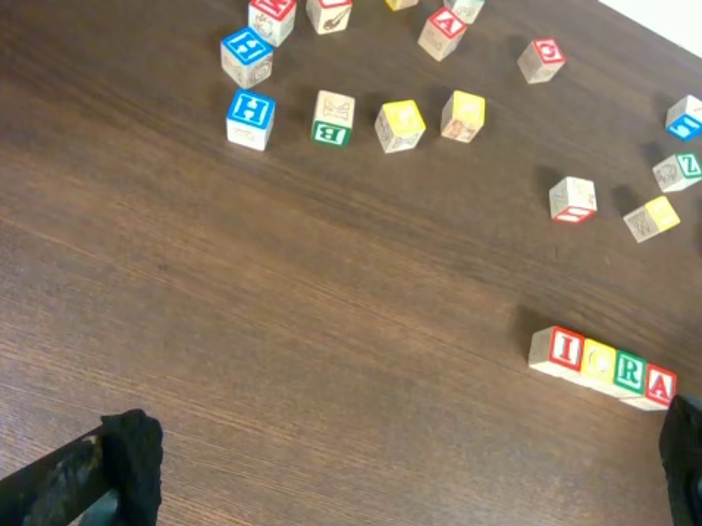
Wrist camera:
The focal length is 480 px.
The arm's lateral step to align the jaws with the blue-framed cube at pixel 251,115 is 111 millimetres to the left.
The side of the gripper that the block at pixel 244,49 is on is the left.
Looking through the camera, the blue-framed cube at pixel 251,115 is about 361 millimetres away.
Ignoring sideways offset, the block at pixel 244,49 is ahead of the fingertips along the gripper's pointing direction by 344 millimetres.
